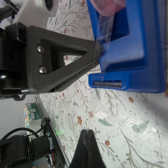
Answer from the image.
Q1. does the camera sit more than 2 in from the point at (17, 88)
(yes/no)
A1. Yes

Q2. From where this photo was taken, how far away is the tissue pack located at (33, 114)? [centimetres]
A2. 46.1 cm

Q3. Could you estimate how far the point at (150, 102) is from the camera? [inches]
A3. 4.3 in

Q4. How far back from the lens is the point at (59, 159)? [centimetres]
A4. 29.3 cm

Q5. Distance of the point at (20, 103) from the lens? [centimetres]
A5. 55.9 cm

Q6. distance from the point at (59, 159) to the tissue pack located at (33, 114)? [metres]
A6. 0.249 m

